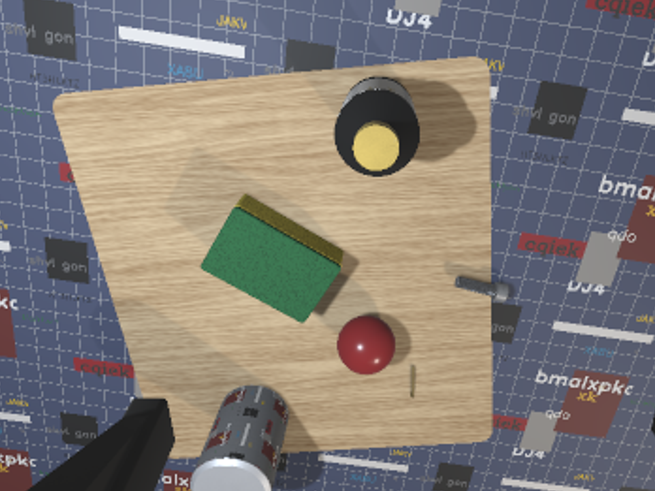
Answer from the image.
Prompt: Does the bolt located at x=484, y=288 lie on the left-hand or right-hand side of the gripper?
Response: right

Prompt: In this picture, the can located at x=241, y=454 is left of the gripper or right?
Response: left

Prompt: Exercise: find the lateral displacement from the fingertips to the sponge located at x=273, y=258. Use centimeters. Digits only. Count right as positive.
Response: -9

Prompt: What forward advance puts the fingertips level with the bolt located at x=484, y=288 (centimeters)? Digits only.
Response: 36

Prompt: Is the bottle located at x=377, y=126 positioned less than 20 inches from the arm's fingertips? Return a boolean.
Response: True

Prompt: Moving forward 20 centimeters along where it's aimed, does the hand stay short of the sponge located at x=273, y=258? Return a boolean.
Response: True

